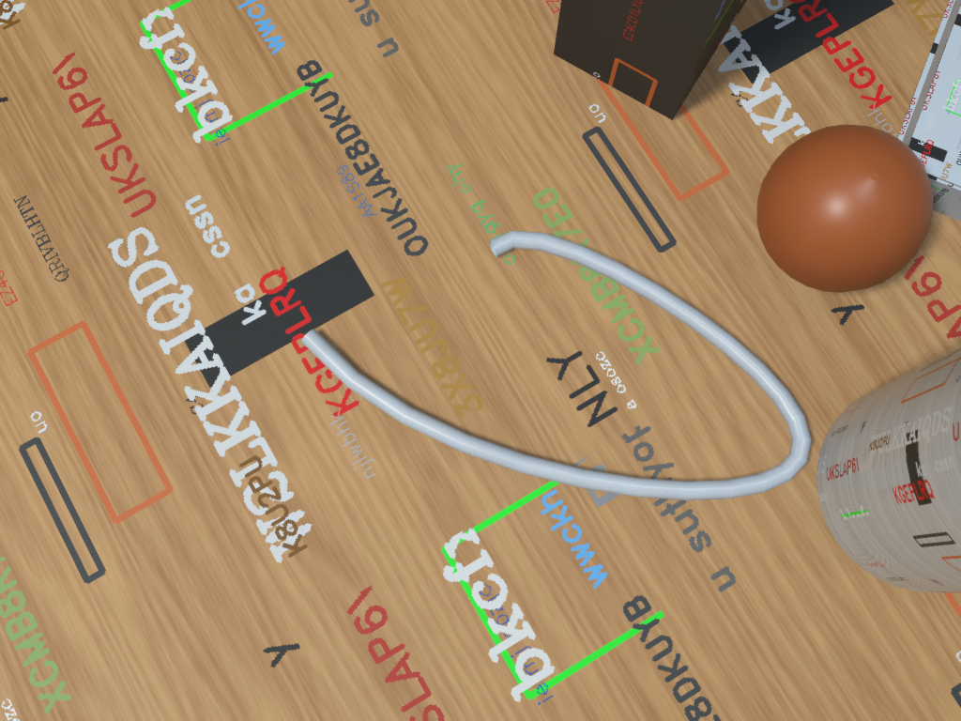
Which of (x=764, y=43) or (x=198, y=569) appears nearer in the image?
(x=198, y=569)

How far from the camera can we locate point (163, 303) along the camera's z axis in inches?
14.38

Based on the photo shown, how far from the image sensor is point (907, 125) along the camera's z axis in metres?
0.38

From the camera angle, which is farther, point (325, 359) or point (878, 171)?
point (325, 359)

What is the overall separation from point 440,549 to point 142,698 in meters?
0.11

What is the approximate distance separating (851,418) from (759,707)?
0.331 feet

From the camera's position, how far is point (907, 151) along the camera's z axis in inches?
12.83

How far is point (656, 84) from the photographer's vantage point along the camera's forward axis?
365 millimetres

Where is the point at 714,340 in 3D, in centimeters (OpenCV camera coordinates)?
(8.3, -0.7, 35.8)

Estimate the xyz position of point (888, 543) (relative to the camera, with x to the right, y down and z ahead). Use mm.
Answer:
(123, 55, 303)

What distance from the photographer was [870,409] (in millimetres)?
315

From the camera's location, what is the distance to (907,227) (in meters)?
0.32

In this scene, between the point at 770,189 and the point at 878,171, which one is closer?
the point at 878,171

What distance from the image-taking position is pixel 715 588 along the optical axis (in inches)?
13.54

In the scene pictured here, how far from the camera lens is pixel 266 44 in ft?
1.27

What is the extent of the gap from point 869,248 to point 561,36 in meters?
0.14

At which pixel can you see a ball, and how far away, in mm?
(845, 207), 318 mm

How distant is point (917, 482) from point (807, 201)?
0.330 feet
